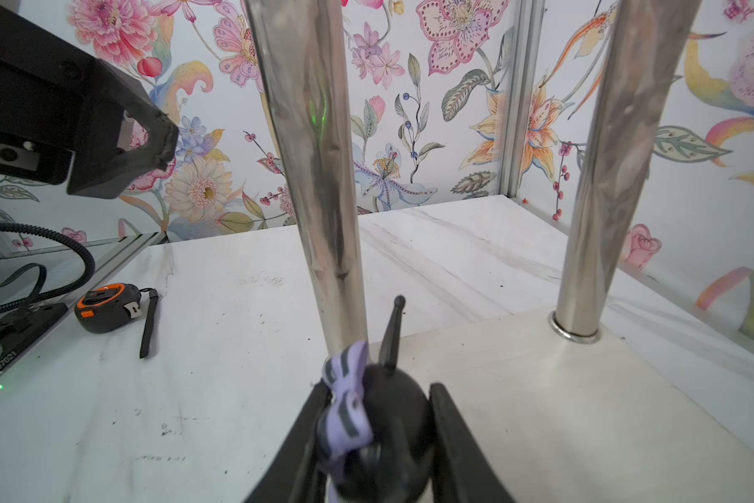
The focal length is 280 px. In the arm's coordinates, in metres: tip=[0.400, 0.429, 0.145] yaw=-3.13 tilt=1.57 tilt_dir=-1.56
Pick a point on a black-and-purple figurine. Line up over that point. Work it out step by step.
Black-and-purple figurine: pixel (377, 418)
Going straight down, the gripper lands at: (373, 398)
Gap right in the picture: about 0.002 m
Gap up in the picture: about -0.016 m
Picture right, in the arm's axes = (cos(yaw), sin(yaw)) = (cos(-3.13), sin(-3.13)) = (-1.000, -0.012)
Picture up, in the arm's axes = (-sin(yaw), cos(yaw)) = (0.012, -1.000)
Move = gap right * picture right + gap up * picture up = 0.002 * (-1.000, -0.012) + (-0.016) * (0.012, -1.000) = (-0.002, 0.016) m
Goal = tip + move = (0.400, 0.429) + (-0.002, 0.016) = (0.398, 0.445) m
Distance to move = sqrt((-0.002)^2 + 0.016^2) = 0.016 m
Lined up to begin with (within 0.02 m)? 0.016 < 0.02, so yes
